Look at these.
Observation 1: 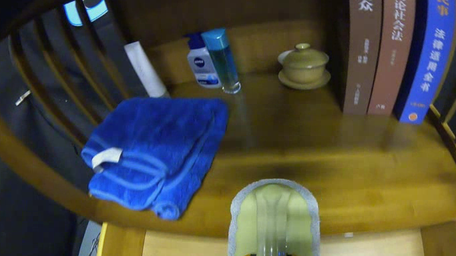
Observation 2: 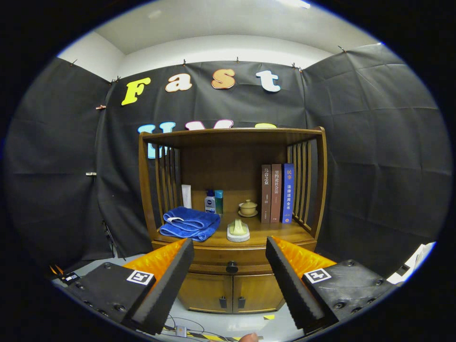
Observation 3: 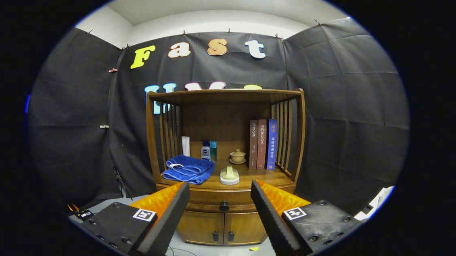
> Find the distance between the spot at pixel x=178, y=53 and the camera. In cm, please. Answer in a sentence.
Relative to the camera, the spot at pixel x=178, y=53 sits at a depth of 111.8 centimeters.
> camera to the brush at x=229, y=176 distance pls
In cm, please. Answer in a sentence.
The brush at x=229, y=176 is at a depth of 46.6 centimeters.
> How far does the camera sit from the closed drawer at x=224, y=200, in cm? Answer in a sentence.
The distance from the camera to the closed drawer at x=224, y=200 comes out to 42.0 centimeters.
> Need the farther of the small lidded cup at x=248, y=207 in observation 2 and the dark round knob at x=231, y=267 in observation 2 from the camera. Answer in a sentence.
From the camera's viewpoint, the farther of the small lidded cup at x=248, y=207 in observation 2 and the dark round knob at x=231, y=267 in observation 2 is the small lidded cup.
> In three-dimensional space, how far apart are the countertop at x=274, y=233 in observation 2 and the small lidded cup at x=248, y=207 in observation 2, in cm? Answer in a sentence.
The 3D distance between the countertop at x=274, y=233 in observation 2 and the small lidded cup at x=248, y=207 in observation 2 comes to 19.6 centimeters.
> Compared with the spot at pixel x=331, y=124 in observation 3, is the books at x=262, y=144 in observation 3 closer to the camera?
Yes.
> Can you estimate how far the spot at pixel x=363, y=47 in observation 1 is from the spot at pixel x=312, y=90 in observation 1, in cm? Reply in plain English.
Straight-line distance, the spot at pixel x=312, y=90 in observation 1 to the spot at pixel x=363, y=47 in observation 1: 15.2 centimeters.
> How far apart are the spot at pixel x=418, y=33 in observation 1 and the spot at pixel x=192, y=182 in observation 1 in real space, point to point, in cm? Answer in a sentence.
The segment joining the spot at pixel x=418, y=33 in observation 1 and the spot at pixel x=192, y=182 in observation 1 has a length of 33.6 centimeters.
